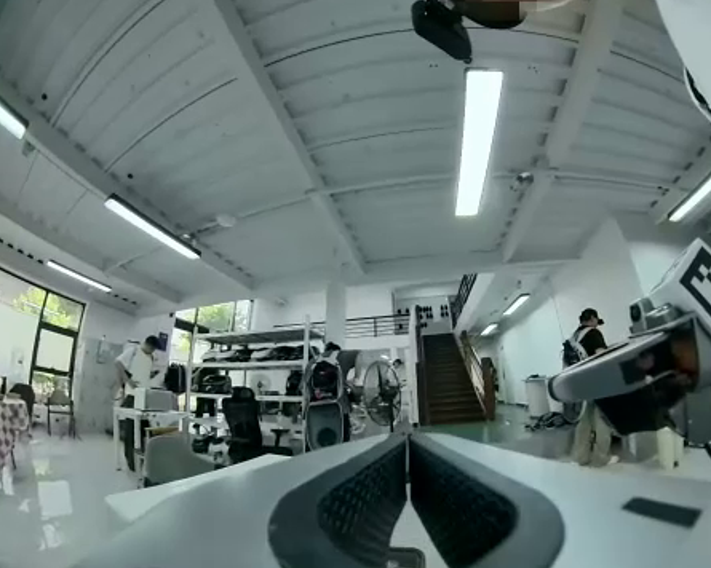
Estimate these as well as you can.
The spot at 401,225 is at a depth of 2.81 metres.
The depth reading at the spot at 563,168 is 1.72 metres.
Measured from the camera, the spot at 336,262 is 3.64 metres away.
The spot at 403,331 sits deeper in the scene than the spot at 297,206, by 3.01 metres.
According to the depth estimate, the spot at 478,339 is 4.95 metres from the camera.
